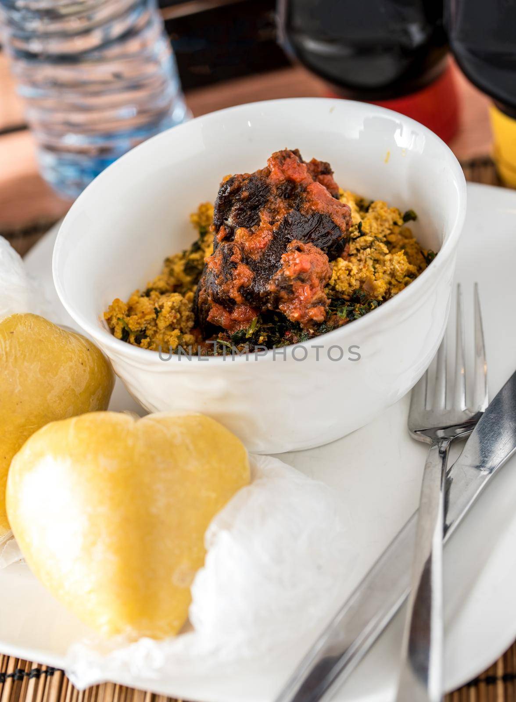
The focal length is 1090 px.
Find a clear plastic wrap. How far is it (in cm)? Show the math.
Position in the image: (244, 582)
Opposite edges: (78, 686), (339, 505)
Span in pixels = √((339 - 78)² + (686 - 505)²) = 318 px
Actual span ≈ 9.6 cm
Depth = focal length × actual span / span in pixels = 1090 × 9.6 / 318 = 32.9 cm
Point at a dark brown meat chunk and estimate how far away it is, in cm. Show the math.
Position in the image: (272, 244)
Opposite edges: (229, 331), (317, 161)
Span in pixels = √((317 - 229)² + (331 - 161)²) = 191 px
Actual span ≈ 6.8 cm
Depth = focal length × actual span / span in pixels = 1090 × 6.8 / 191 = 38.8 cm
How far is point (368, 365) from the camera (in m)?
0.358
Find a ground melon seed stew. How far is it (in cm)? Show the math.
Position in the image: (272, 265)
Opposite edges: (109, 324), (413, 214)
Span in pixels = √((413 - 109)² + (324 - 214)²) = 323 px
Actual span ≈ 11.6 cm
Depth = focal length × actual span / span in pixels = 1090 × 11.6 / 323 = 39.1 cm
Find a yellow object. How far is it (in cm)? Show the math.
Position in the image: (123, 513)
Opposite edges: (55, 595), (201, 416)
Span in pixels = √((201 - 55)² + (595 - 416)²) = 231 px
Actual span ≈ 7.2 cm
Depth = focal length × actual span / span in pixels = 1090 × 7.2 / 231 = 34.0 cm
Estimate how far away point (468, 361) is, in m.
0.405
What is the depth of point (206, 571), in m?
0.328
